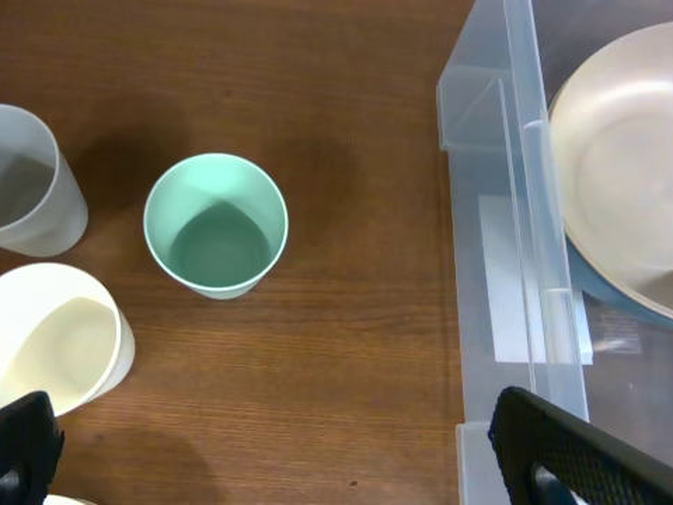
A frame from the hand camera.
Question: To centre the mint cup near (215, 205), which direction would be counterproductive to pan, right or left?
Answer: right

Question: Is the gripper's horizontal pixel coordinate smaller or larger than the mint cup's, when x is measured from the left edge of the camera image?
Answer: larger

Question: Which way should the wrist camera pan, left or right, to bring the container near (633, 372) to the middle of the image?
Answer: right

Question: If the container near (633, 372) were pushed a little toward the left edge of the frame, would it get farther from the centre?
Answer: no

